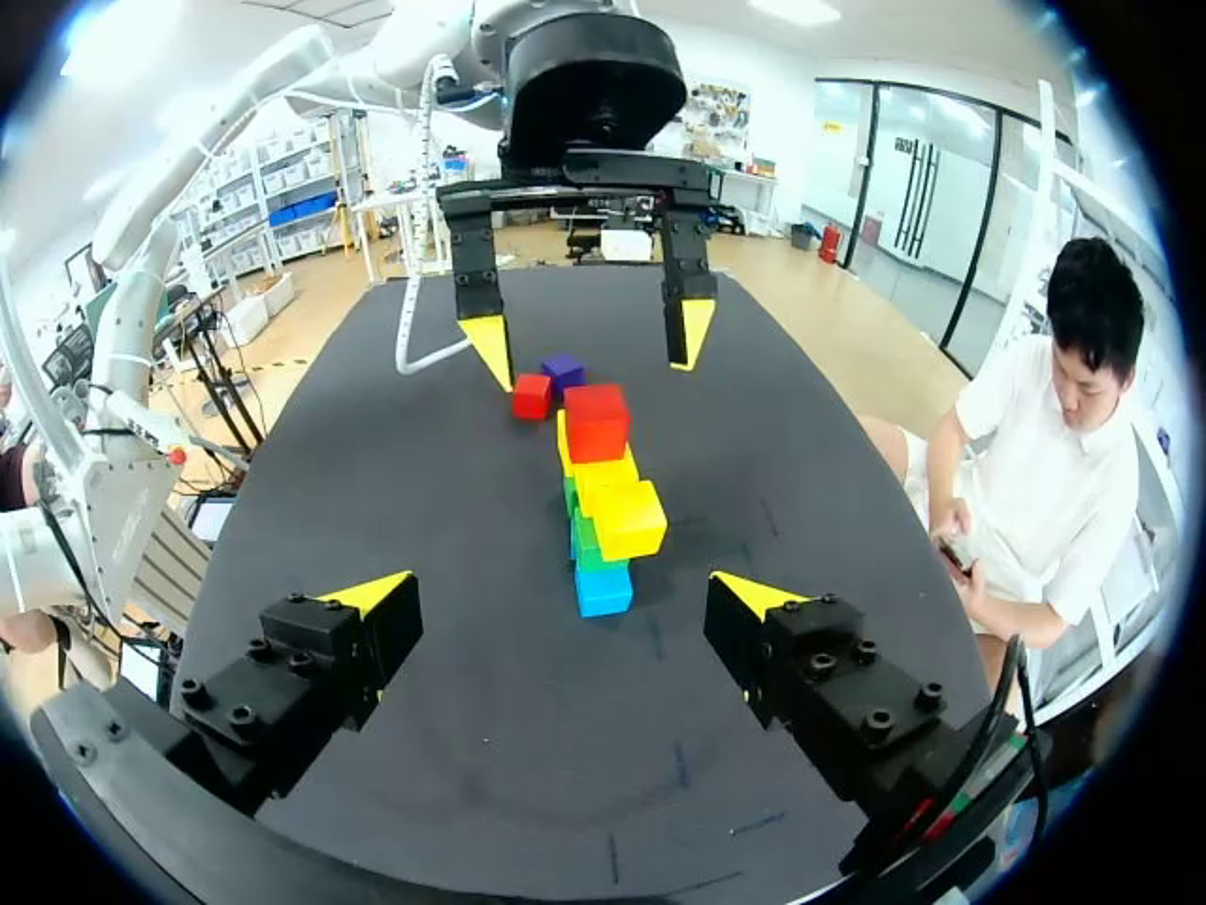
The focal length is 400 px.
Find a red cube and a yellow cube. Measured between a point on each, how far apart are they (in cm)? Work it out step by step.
Red cube: at (596, 413), depth ≈ 20.2 cm
Yellow cube: at (630, 519), depth ≈ 19.2 cm
Difference across the image ≈ 5.5 cm
Depth difference = 20.2 - 19.2 = 1.0 cm
Total distance = sqrt(difference across the image^2 + depth difference^2) = sqrt(5.5^2 + 1.0^2) = 5.6 cm
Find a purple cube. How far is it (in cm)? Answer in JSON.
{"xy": [568, 376], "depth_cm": 38.5}
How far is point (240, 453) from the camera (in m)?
1.279
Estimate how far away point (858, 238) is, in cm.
319.4
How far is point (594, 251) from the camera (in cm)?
273.4
